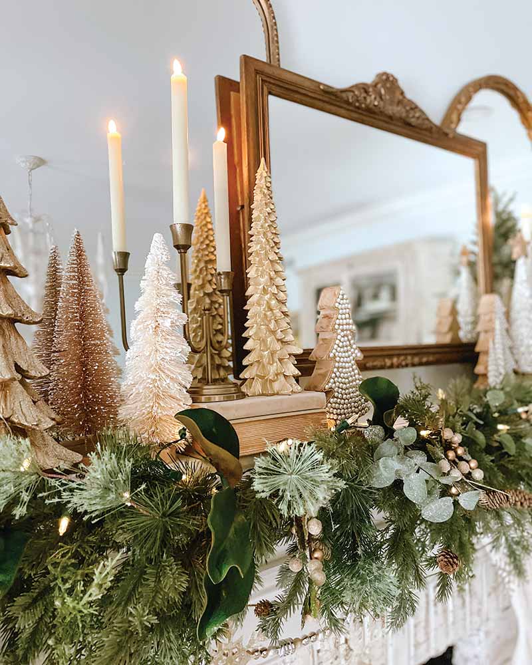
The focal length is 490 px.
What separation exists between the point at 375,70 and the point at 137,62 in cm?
58

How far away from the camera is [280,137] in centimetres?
94

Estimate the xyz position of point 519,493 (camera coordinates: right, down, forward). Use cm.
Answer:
(39, 25, 76)

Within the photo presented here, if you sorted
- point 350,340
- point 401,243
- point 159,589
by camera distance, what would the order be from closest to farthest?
1. point 159,589
2. point 350,340
3. point 401,243

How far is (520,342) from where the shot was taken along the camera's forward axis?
1283mm

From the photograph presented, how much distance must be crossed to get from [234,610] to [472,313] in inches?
41.7

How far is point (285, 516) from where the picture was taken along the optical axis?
521 millimetres

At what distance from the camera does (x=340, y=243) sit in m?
1.11

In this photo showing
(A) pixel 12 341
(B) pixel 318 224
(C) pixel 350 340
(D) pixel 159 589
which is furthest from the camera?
(B) pixel 318 224

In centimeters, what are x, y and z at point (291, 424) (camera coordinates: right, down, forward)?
(4, 13, 69)

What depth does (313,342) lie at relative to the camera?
39.2 inches

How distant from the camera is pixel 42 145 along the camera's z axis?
74 cm

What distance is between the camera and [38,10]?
2.42ft

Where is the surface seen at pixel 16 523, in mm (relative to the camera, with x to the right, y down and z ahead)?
(-262, 200, 519)

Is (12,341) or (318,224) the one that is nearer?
(12,341)

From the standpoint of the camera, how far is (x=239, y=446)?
2.02 feet

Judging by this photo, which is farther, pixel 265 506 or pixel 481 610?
pixel 481 610

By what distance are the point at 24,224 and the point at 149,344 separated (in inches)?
11.0

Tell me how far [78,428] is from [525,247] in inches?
47.1

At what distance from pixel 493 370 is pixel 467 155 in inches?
22.6

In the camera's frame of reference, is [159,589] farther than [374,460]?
No

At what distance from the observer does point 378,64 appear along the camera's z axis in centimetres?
113

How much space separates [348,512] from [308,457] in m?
0.13
